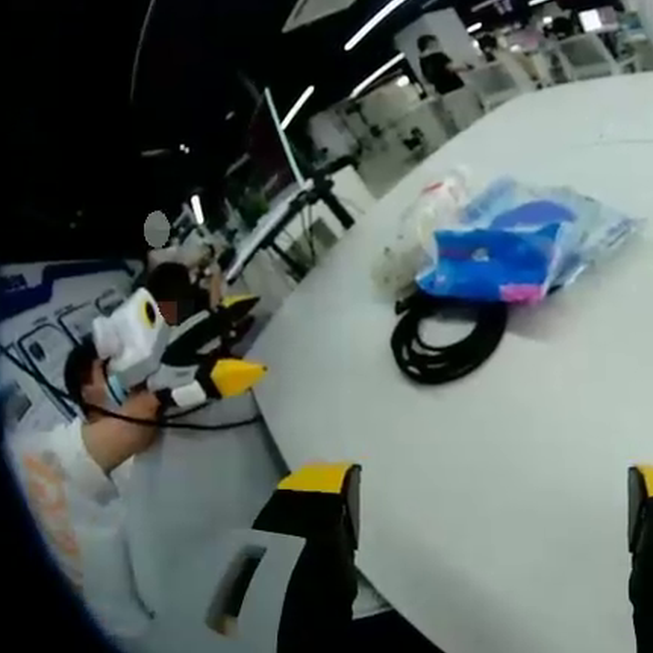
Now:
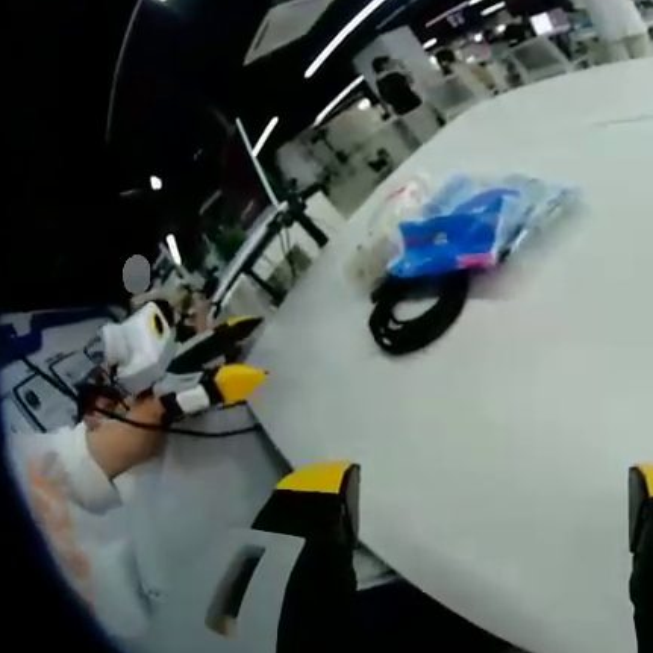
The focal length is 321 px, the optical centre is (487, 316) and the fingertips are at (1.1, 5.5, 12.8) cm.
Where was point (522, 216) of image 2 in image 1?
[577, 244]
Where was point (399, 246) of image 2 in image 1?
[432, 256]
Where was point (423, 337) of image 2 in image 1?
[452, 370]
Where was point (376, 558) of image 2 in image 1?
[372, 591]
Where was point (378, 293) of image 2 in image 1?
[404, 303]
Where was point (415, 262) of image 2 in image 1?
[450, 279]
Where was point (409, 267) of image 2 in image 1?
[443, 282]
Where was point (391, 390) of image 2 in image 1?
[408, 411]
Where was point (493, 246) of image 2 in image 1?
[543, 281]
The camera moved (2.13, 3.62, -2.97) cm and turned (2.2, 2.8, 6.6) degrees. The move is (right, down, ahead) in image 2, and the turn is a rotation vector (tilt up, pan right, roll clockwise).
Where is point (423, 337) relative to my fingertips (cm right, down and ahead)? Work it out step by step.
In image 1: (452, 370)
Lens distortion: small
With the camera's turn undone = (452, 370) rotated by (-2.2, -2.8, -6.6) degrees = (443, 388)
Parallax in y = 388 - 337 = 51 px
Pixels from centre = 388 - 316 = 72 px
Depth = (focal length * move down - pixels from centre * move ahead) / parallax = (321 * 3.62 - 72 * (-2.97)) / 51 = (1162.02 - (-213.84)) / 51 = 1375.86 / 51 = 27.0 cm
Right of the camera = (x - centre x) * depth / focal length = (423 - 487) * 27.0 / 321 = -5.4 cm
Down from the camera = (y - centre y) * depth / focal length = (337 - 316) * 27.0 / 321 = 1.8 cm
From the fingertips = (right, down, depth) - fingertips = (-5.4, 1.8, 27.0) - (1.1, 5.5, 12.8) = (-6.5, -3.7, 14.2) cm
Between the fingers? no
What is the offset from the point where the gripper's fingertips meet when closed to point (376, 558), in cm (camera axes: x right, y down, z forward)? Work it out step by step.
In image 1: (372, 591)
Lens distortion: too large to triangulate
Estimated depth ≈ 16.2 cm
Right of the camera ≈ -7.5 cm
Down from the camera ≈ 16.4 cm
From the fingertips = (right, down, depth) - fingertips = (-7.5, 16.4, 16.2) - (1.1, 5.5, 12.8) = (-8.6, 10.9, 3.4) cm
Between the fingers? no
